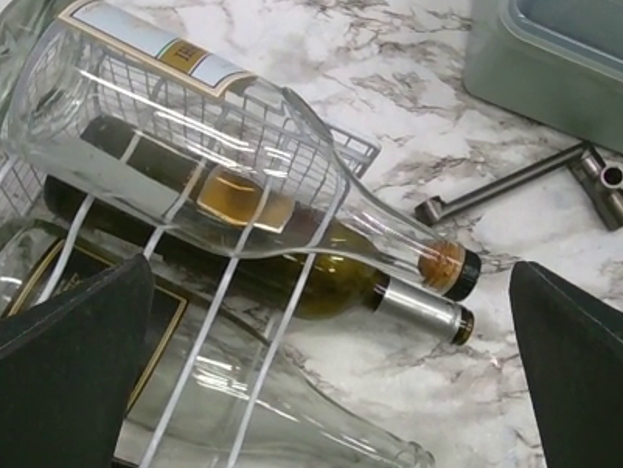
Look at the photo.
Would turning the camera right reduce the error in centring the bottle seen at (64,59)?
No.
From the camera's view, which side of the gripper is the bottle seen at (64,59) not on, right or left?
Right.
